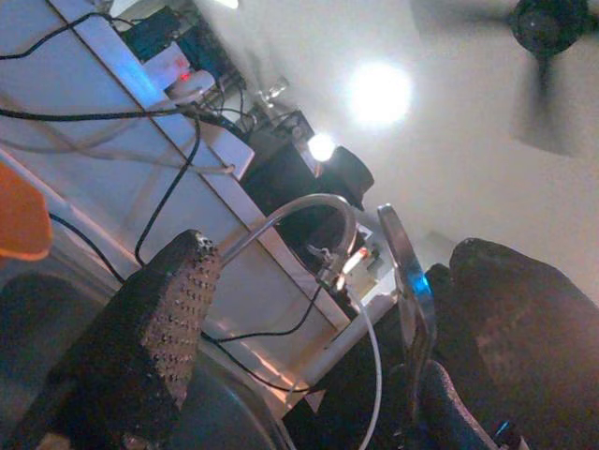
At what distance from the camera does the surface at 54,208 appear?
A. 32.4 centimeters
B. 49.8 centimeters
B
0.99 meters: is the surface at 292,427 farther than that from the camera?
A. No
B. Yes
A
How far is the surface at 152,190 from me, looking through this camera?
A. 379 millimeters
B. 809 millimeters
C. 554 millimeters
C
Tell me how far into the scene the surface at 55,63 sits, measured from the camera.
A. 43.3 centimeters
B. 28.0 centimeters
A
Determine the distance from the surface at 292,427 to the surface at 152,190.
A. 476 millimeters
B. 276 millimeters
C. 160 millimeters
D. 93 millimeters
A
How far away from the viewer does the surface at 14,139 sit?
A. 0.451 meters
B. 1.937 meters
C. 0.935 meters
A
